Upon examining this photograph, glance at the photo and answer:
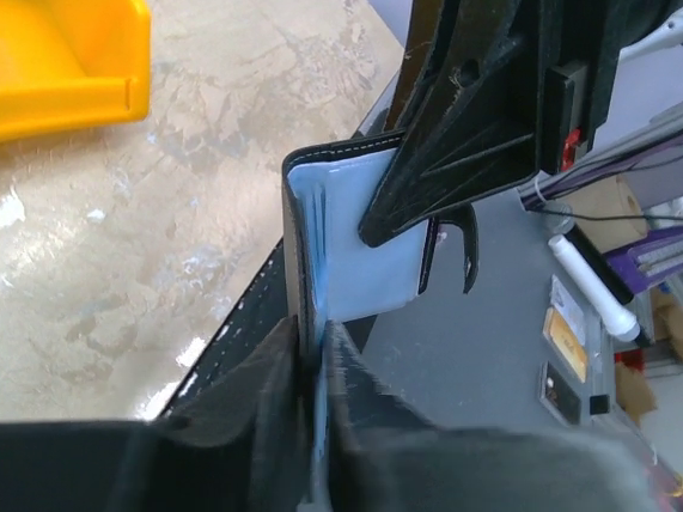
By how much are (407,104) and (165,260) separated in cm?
20.4

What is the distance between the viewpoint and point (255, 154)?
1.314 feet

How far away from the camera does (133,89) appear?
286mm

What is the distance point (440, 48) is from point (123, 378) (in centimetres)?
24.2

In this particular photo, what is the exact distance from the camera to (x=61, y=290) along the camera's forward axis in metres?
0.263

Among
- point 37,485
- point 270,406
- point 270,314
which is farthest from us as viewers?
point 270,314

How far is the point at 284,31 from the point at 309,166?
380mm

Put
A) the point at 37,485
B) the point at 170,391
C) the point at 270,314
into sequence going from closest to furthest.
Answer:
the point at 37,485, the point at 170,391, the point at 270,314

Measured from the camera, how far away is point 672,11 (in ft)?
0.573

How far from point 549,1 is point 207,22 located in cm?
35.4

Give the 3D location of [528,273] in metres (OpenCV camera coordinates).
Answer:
(0.269, 0.025, 0.673)

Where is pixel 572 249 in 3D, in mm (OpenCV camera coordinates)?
(368, -11, 744)

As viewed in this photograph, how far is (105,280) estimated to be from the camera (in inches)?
11.07

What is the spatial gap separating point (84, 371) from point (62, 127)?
0.459ft

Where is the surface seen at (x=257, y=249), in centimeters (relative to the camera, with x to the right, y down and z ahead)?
(-6.6, -0.5, 36.8)

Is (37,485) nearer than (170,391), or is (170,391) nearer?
(37,485)

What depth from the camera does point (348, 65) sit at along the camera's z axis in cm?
55.2

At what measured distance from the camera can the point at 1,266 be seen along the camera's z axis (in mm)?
246

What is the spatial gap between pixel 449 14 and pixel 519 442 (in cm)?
16.5

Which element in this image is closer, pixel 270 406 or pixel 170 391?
pixel 270 406

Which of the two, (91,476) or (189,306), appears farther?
(189,306)

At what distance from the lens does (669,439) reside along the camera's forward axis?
226.0 cm

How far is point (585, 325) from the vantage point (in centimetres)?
73.5
